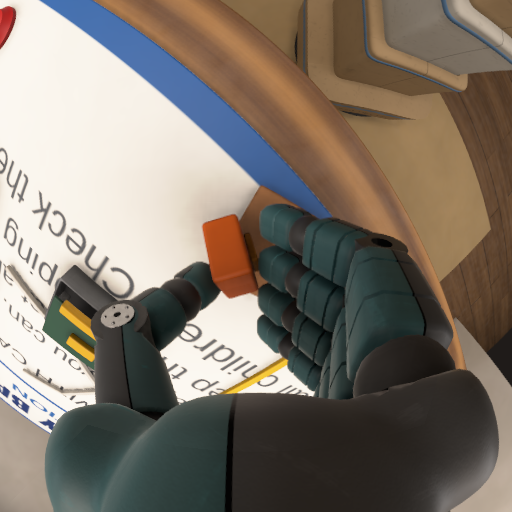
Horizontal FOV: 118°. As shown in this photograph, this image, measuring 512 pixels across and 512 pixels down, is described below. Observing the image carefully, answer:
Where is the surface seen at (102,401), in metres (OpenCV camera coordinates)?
(-0.055, 0.052, 0.067)

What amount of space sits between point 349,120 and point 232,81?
0.904m

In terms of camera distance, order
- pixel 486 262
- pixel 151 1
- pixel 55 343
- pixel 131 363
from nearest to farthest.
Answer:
1. pixel 131 363
2. pixel 151 1
3. pixel 55 343
4. pixel 486 262

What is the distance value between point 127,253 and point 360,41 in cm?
67.7

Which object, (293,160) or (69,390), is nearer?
(293,160)

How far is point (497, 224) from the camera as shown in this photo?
1.091 meters

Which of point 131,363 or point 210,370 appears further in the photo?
point 210,370

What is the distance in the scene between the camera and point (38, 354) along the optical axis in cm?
29.5

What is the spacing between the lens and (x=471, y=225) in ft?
3.558

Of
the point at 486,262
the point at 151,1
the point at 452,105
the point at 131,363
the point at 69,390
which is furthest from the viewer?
the point at 486,262

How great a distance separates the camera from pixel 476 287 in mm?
1312

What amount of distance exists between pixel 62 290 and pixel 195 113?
0.239 m

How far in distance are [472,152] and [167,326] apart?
1.557 metres

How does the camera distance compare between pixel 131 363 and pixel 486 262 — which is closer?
pixel 131 363

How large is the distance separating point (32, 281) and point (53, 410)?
469 mm

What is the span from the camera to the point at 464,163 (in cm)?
92.3

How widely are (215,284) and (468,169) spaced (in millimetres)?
1484

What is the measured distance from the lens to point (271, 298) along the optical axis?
0.163 meters

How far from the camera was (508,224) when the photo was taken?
1092mm

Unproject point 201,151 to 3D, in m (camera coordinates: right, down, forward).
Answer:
(-0.043, -0.082, 0.182)

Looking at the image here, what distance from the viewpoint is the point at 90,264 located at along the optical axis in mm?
222

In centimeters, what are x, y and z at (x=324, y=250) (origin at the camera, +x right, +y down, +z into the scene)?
(3.1, -0.2, 11.0)

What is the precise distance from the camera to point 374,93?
0.649 metres
